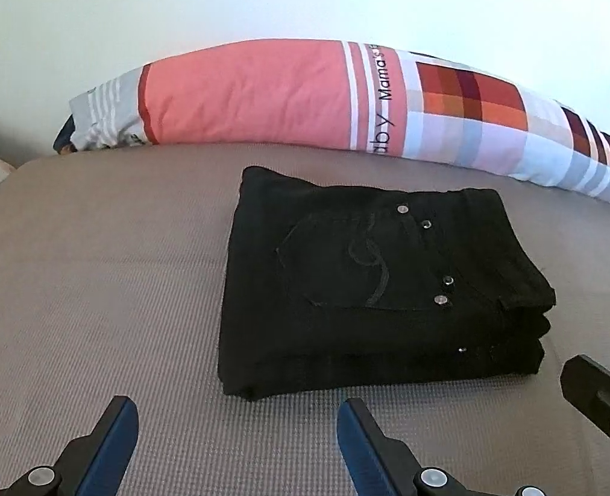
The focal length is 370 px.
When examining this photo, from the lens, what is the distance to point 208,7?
0.468m

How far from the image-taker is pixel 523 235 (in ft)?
1.348

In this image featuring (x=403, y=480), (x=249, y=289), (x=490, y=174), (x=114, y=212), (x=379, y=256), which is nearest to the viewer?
(x=403, y=480)

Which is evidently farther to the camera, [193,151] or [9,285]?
[193,151]

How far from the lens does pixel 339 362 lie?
0.714ft

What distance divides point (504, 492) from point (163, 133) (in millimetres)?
571

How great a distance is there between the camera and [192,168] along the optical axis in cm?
46.2

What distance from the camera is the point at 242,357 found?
21.5 cm

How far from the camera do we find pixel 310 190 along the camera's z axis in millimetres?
352

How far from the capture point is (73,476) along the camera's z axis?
0.059 meters

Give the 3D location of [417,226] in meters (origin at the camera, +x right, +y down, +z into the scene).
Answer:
(0.101, -0.021, 0.323)

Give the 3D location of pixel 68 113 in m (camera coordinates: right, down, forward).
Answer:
(-0.412, -0.267, 0.548)

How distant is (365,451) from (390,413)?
149mm

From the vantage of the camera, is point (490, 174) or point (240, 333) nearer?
point (240, 333)

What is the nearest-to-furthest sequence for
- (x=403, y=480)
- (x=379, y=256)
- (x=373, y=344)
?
1. (x=403, y=480)
2. (x=373, y=344)
3. (x=379, y=256)

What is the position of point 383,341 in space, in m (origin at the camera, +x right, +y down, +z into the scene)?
(0.050, 0.057, 0.225)

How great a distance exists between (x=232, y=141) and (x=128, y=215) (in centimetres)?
21.0

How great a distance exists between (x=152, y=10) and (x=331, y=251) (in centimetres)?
47.9

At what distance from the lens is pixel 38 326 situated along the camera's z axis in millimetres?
247

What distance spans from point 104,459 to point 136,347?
19.0cm

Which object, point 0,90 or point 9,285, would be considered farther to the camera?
point 0,90

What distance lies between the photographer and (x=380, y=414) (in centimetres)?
22.1

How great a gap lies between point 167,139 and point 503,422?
0.535m
